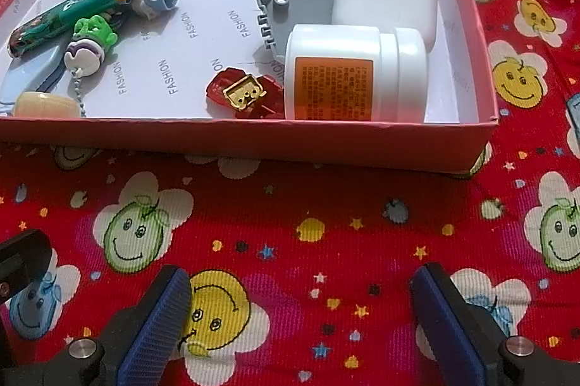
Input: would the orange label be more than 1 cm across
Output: Yes.
